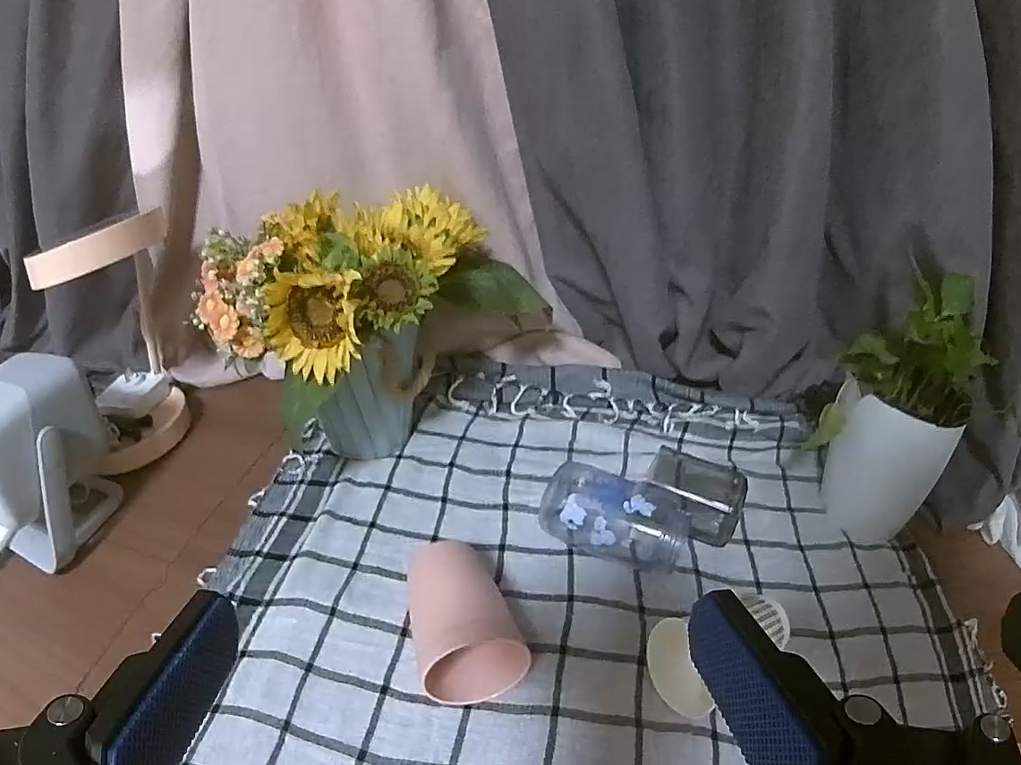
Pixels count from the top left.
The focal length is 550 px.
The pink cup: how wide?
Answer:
Something like 0.066 m.
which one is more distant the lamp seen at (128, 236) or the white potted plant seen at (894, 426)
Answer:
The lamp is the farther one.
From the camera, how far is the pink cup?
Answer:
It's 0.323 m away.
